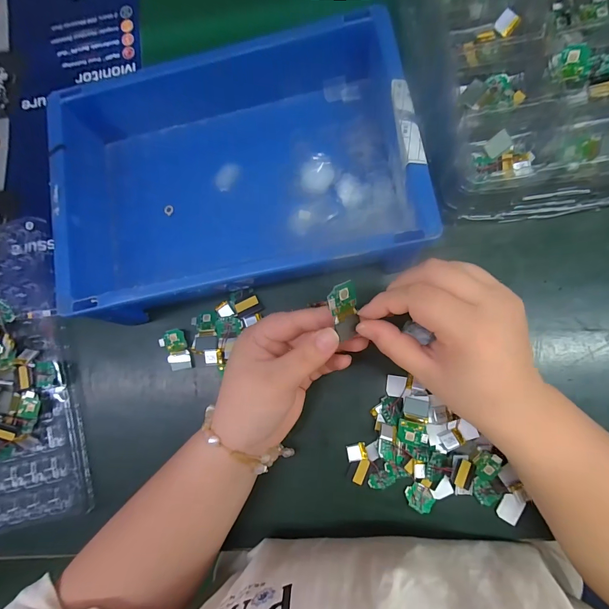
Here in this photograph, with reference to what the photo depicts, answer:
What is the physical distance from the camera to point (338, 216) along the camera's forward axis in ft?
1.032

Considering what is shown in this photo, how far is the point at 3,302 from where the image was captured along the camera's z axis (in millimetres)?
351

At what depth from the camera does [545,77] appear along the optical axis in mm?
280

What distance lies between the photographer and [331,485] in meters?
0.287

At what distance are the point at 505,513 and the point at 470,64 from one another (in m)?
0.377

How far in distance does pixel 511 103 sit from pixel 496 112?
0.52 inches

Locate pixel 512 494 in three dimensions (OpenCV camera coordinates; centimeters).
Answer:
(17.6, 16.0, 26.8)

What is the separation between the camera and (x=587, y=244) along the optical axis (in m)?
0.300

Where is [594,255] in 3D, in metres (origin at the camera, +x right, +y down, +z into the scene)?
(0.261, -0.043, 0.299)

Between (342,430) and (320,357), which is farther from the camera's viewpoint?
(342,430)

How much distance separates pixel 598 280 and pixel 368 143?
9.54 inches

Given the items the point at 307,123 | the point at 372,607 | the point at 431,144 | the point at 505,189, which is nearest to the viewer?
the point at 372,607

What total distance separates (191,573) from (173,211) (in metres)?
0.315

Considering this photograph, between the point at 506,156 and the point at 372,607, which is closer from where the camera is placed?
the point at 372,607

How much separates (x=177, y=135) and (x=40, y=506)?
1.273ft

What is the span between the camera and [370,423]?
0.294 meters

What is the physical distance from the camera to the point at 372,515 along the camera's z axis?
28.0cm

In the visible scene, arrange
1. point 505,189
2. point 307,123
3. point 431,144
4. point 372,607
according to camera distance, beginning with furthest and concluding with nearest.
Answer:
point 307,123, point 431,144, point 505,189, point 372,607

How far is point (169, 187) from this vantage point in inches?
13.92

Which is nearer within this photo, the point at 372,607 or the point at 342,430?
the point at 372,607

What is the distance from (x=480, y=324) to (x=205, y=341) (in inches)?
9.27

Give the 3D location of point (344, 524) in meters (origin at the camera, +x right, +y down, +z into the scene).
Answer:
(0.035, 0.194, 0.282)

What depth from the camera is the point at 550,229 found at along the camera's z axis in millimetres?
305
